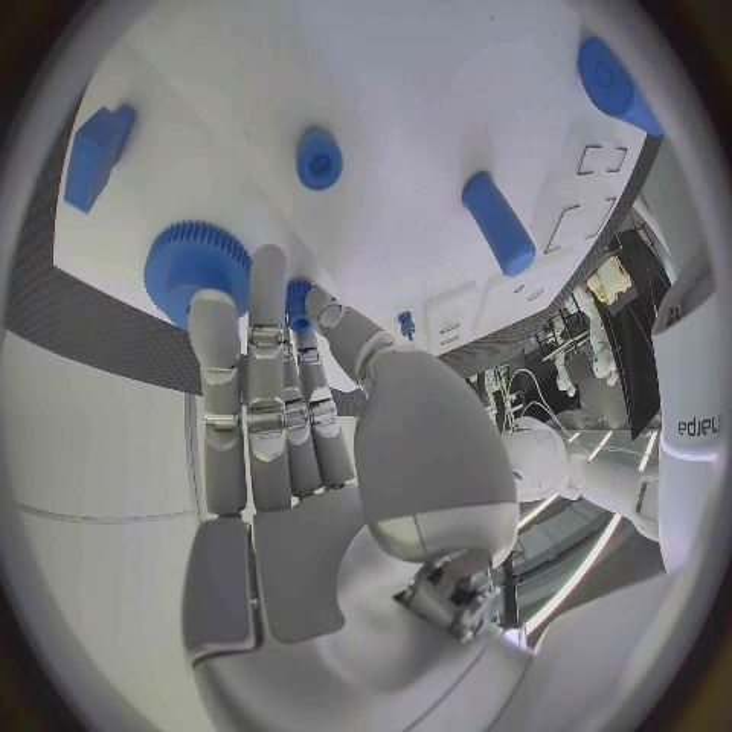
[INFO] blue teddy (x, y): Not in the image.
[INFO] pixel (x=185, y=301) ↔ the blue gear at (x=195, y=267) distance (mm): 15
